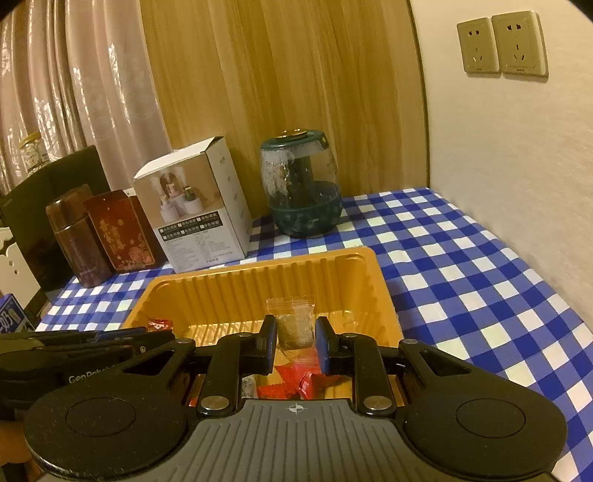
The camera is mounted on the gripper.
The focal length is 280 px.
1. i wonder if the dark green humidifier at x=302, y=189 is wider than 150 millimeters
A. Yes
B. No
B. No
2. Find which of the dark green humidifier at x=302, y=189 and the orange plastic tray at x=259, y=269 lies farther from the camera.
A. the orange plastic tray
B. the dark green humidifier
B. the dark green humidifier
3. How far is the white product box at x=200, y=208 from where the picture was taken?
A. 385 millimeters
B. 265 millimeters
A. 385 millimeters
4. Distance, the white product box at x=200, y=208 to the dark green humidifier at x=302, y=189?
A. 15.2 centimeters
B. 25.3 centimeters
A. 15.2 centimeters
